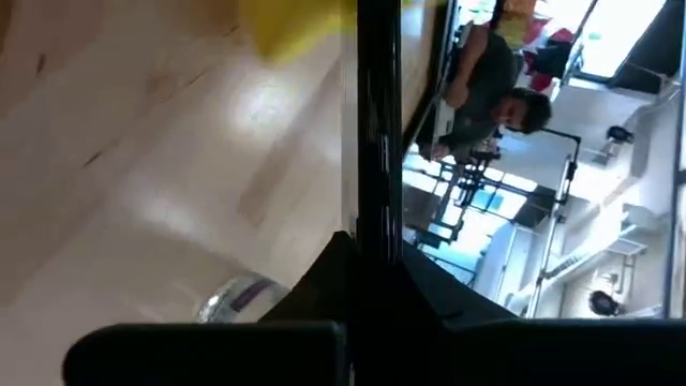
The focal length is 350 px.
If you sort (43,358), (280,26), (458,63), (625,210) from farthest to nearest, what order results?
(625,210) → (458,63) → (280,26) → (43,358)

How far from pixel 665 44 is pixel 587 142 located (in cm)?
105.4

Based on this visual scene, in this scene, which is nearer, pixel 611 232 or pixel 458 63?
pixel 458 63

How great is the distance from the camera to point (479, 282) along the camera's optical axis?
3.900 meters

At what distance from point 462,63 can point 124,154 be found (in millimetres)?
1606

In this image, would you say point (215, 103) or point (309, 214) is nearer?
point (215, 103)

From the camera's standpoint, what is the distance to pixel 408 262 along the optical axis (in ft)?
0.274

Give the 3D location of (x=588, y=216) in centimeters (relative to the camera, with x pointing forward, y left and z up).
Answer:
(366.8, -262.5, -24.6)

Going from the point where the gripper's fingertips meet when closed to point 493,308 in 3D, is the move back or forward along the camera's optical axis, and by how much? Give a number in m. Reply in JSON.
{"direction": "back", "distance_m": 0.045}

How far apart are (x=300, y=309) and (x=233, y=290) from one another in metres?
0.220

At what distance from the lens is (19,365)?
0.149 metres

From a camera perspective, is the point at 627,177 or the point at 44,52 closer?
the point at 44,52

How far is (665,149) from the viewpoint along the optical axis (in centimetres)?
327.0

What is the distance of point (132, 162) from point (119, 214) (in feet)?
0.087

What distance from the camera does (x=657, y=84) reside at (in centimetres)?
340.8

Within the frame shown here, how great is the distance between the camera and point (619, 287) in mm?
3272

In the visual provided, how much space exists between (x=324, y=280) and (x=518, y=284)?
4353 mm

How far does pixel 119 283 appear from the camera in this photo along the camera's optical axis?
181 millimetres

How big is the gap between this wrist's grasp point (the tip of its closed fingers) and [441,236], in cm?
396.5

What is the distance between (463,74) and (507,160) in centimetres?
255.6

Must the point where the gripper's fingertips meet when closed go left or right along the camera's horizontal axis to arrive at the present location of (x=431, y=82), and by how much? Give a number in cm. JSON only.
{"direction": "right", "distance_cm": 17.1}

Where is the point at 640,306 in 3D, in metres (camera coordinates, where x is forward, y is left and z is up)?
(3.081, -2.667, -1.008)

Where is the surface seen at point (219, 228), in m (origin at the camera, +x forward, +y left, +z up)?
(0.244, 0.085, -0.025)

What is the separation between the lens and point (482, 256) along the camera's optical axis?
3875 mm

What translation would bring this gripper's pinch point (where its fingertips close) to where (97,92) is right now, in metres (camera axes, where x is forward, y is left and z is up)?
(0.030, 0.108, 0.059)

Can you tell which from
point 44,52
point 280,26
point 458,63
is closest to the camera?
point 44,52

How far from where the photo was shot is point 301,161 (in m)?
0.324
